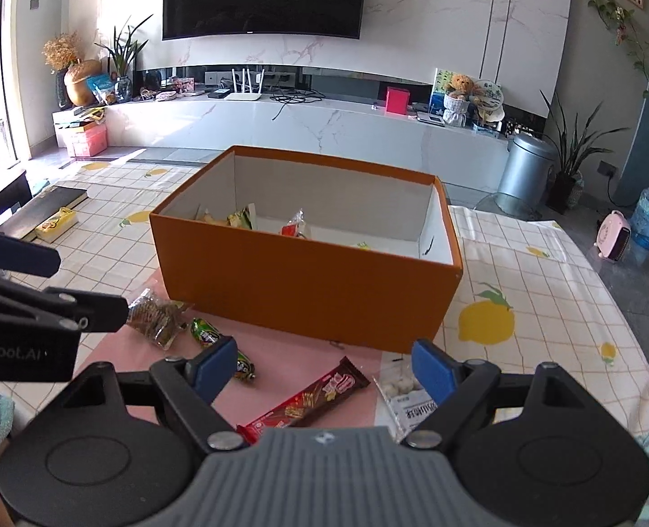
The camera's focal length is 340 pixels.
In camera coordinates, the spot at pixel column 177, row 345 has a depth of 31.9 centimetres.
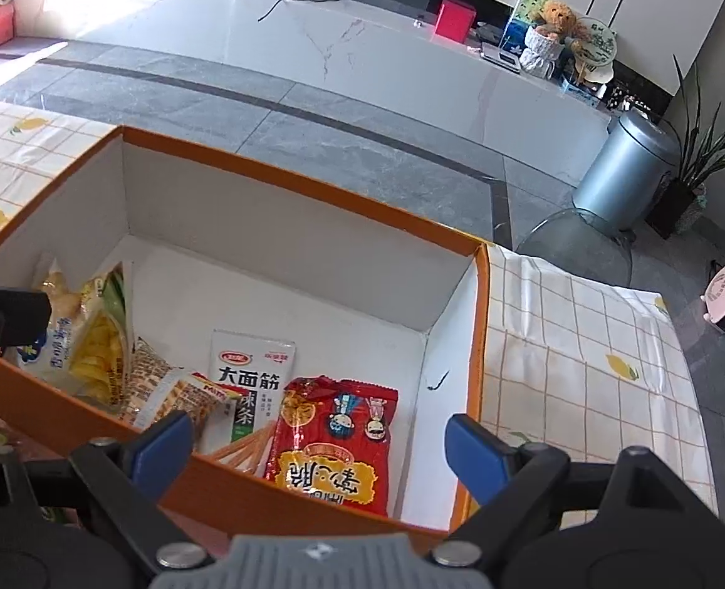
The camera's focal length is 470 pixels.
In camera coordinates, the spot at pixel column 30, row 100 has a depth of 117.3 centimetres.
